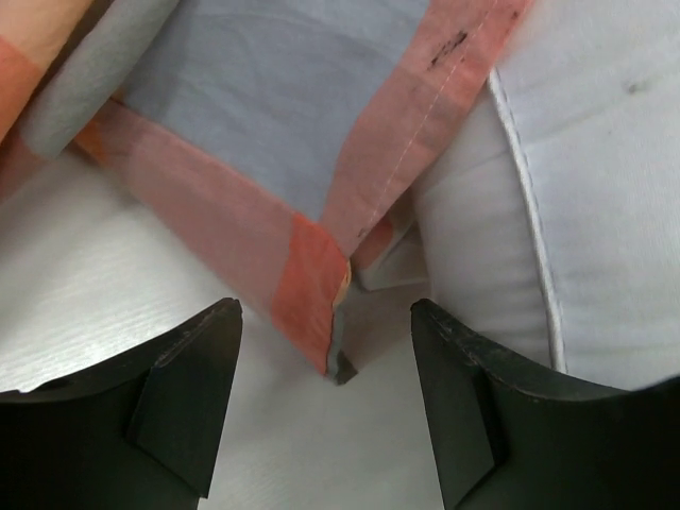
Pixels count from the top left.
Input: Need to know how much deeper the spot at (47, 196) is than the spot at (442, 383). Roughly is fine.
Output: ~0.10 m
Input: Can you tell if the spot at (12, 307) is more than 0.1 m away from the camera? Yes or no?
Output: yes
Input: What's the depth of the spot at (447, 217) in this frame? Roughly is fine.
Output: ~0.12 m
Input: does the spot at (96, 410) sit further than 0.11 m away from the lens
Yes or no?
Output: no
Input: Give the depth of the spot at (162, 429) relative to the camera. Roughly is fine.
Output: ~0.09 m
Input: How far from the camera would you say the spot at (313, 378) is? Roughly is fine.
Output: ~0.23 m
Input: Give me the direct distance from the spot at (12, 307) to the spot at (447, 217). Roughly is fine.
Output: ~0.20 m
